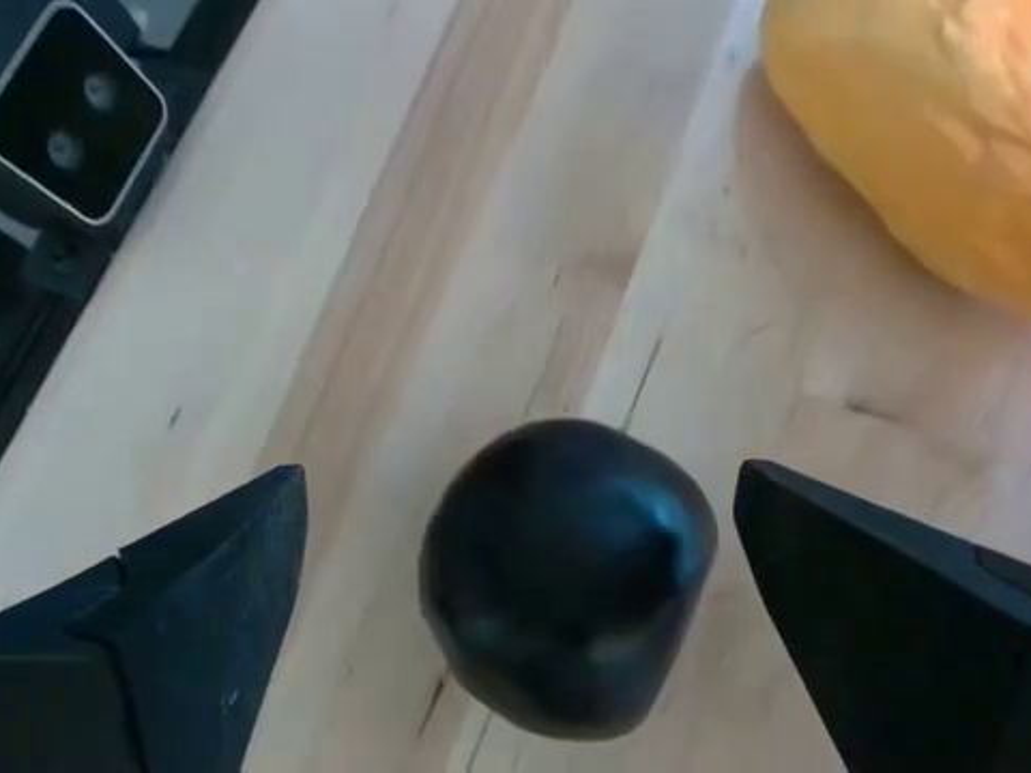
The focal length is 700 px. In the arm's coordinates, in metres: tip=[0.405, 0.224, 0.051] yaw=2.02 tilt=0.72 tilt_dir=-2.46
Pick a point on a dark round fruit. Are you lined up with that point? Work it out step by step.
Dark round fruit: pixel (568, 570)
Where the gripper would land if it went straight down: (545, 510)
Error right in the image ≈ 0.003 m
Error up in the image ≈ -0.010 m
Image right, in the arm's axes = (cos(yaw), sin(yaw)) = (cos(2.02), sin(2.02)) = (-0.434, 0.901)
Image up, in the arm's axes = (-sin(yaw), cos(yaw)) = (-0.901, -0.434)
Move = error right * image right + error up * image up = 0.003 * (-0.434, 0.901) + (-0.010) * (-0.901, -0.434) = (0.008, 0.007) m
New position = tip + move = (0.405, 0.224) + (0.008, 0.007) = (0.413, 0.231) m
Length of the move = sqrt(0.008^2 + 0.007^2) = 0.011 m
Lined up (within 0.02 m)? 0.011 < 0.02, so yes
